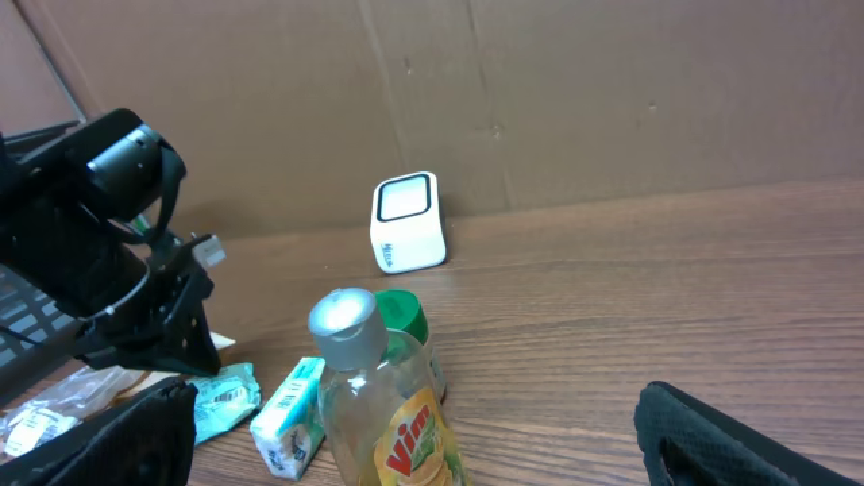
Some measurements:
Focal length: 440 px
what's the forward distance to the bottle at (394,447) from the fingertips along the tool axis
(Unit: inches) roughly 2.7in
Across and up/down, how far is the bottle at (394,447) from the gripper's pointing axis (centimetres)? 1.6cm left, then 9.6cm down
